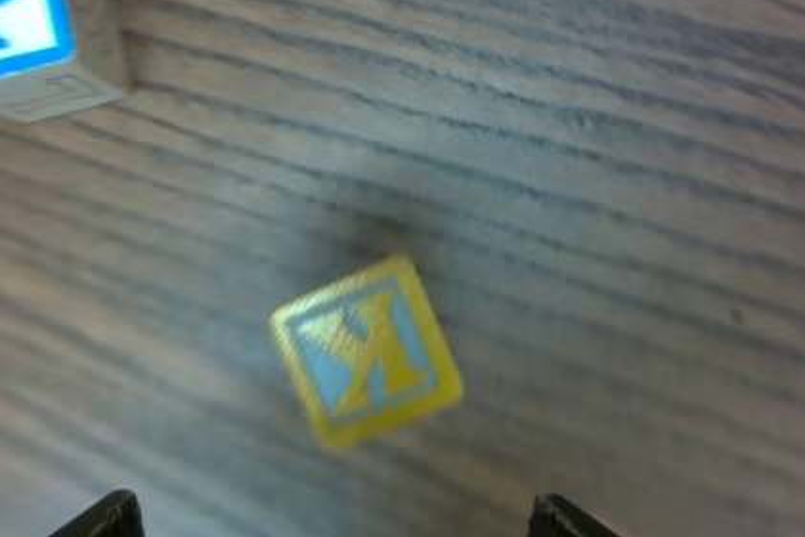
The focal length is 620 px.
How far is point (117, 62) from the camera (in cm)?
14.1
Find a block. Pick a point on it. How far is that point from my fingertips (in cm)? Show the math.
Where the fingertips would meet: pixel (329, 527), depth ≈ 9.5 cm
Block: pixel (356, 331), depth ≈ 14.4 cm
Ahead = object depth − fingertip depth = 14.4 − 9.5 = 4.9 cm
Right of the fingertips ≈ 0.6 cm
Down from the fingertips ≈ -2.7 cm
Total distance = √(ahead² + right² + down²) = √(4.9² + 0.6² + (-2.7)²) = 5.6 cm
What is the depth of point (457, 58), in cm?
14.2
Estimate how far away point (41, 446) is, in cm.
15.6
